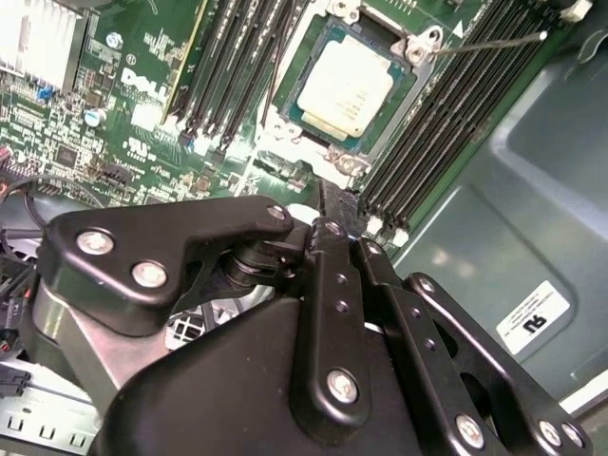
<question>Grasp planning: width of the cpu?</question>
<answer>0.043m</answer>
